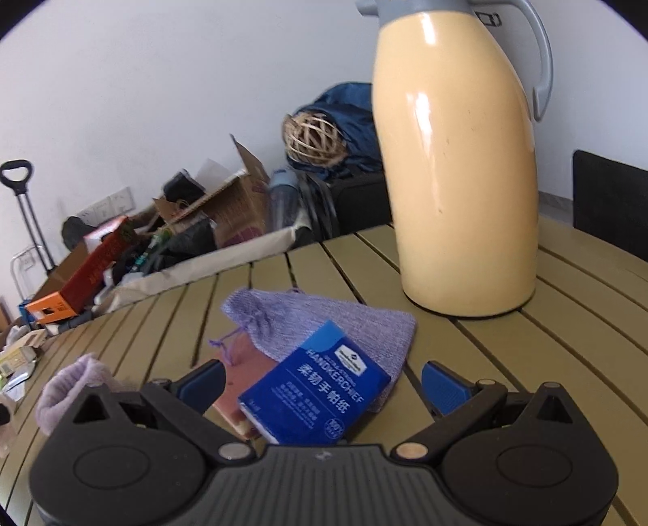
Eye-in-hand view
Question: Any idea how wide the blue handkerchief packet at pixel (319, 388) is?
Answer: 2.1 inches

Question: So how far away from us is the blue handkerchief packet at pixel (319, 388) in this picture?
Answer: 6.3 inches

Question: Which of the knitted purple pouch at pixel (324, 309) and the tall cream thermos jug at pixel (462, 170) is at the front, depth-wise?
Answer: the tall cream thermos jug

